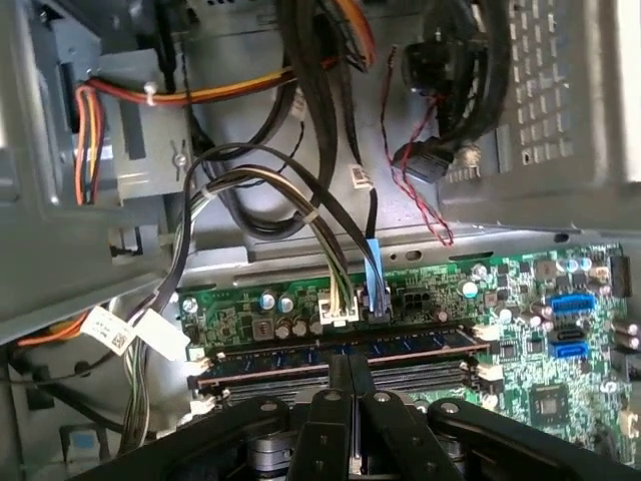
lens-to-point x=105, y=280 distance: 146 millimetres
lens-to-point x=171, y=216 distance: 216 millimetres
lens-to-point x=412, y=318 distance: 214 millimetres
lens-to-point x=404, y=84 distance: 216 millimetres
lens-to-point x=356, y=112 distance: 217 millimetres
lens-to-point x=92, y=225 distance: 144 millimetres
